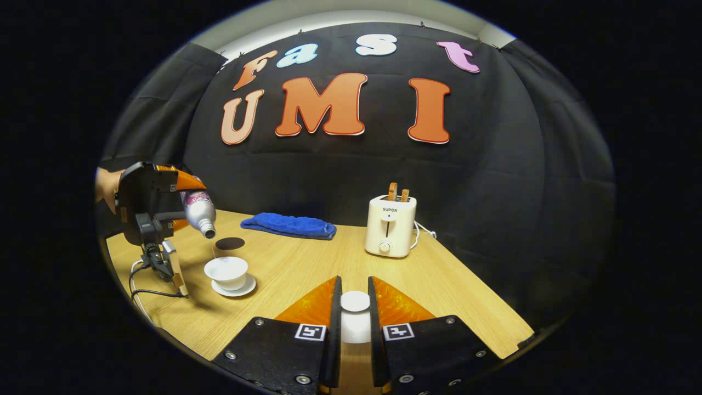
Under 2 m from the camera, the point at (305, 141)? Yes.
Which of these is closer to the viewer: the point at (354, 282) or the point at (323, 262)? The point at (354, 282).
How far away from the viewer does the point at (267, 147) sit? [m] 0.667 m.
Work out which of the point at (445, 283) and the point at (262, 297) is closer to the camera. The point at (262, 297).
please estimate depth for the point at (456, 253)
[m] 0.616 m.
